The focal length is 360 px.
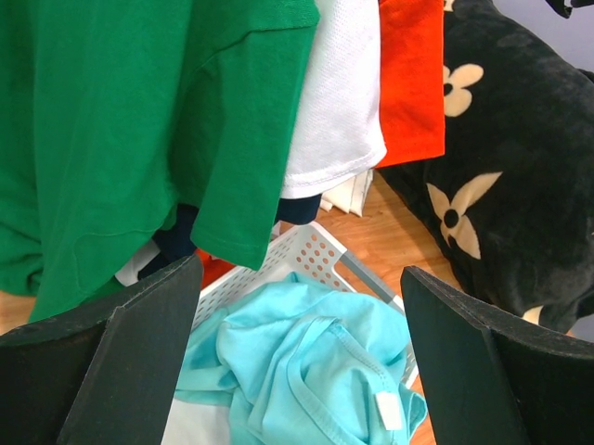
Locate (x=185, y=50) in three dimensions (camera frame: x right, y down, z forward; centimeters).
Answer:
(-6.6, -9.9, 20.3)

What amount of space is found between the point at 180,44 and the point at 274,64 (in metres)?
0.05

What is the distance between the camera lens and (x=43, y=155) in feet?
0.96

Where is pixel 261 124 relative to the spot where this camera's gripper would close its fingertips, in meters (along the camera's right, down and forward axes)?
(-0.023, -0.077, 0.061)

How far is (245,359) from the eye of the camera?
0.33 meters

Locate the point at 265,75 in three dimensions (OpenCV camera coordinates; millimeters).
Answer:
(-19, -80, 192)

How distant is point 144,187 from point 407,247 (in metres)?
0.49

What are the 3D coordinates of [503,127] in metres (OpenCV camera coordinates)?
(0.297, -0.146, 0.532)

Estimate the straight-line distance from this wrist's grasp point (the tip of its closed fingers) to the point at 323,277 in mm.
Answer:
331

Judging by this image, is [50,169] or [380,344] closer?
[50,169]

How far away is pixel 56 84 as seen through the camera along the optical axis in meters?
0.25

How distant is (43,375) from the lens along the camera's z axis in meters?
0.06

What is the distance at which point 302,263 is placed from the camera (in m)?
0.49

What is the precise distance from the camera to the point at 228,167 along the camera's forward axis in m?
0.23

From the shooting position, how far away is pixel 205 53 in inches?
8.49

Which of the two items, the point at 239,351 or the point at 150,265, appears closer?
the point at 239,351

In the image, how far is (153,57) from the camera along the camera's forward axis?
195 mm

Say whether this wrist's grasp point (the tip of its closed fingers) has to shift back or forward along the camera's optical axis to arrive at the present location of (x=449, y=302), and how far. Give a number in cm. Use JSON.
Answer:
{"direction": "back", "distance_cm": 4.9}

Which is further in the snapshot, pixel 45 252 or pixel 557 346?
pixel 45 252

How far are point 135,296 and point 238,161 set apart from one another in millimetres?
140

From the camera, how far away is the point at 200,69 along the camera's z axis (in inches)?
8.79

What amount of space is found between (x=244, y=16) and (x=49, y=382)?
0.585ft

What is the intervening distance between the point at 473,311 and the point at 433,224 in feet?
1.96

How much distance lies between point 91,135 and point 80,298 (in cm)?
12.4

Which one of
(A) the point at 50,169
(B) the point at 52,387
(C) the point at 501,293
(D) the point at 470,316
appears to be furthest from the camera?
(C) the point at 501,293

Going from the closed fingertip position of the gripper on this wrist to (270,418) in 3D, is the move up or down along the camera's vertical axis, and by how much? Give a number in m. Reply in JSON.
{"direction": "down", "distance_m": 0.136}

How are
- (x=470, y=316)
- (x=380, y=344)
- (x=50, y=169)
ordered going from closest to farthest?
1. (x=470, y=316)
2. (x=50, y=169)
3. (x=380, y=344)
